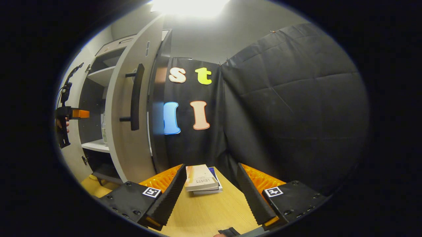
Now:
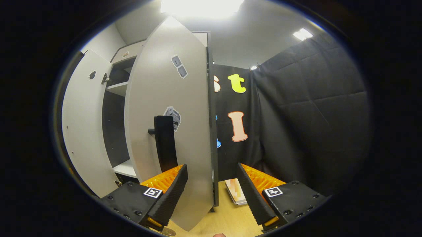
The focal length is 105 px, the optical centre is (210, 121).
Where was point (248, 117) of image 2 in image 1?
[212, 107]
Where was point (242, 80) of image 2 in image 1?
[209, 73]
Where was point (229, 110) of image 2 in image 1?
[191, 99]
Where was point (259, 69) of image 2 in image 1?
[227, 63]
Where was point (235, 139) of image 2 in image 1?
[197, 127]
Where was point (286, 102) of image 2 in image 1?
[248, 91]
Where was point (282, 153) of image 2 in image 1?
[245, 142]
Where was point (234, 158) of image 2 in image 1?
[196, 146]
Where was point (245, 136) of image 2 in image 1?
[207, 125]
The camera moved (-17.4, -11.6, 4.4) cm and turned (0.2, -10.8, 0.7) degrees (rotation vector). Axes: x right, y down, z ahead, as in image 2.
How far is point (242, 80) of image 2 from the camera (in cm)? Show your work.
In image 1: (209, 73)
Lens distortion: too large to triangulate
Depth ~ 109.9 cm
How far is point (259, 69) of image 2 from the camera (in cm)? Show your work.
In image 1: (227, 63)
Lens distortion: too large to triangulate
Depth ~ 98.9 cm
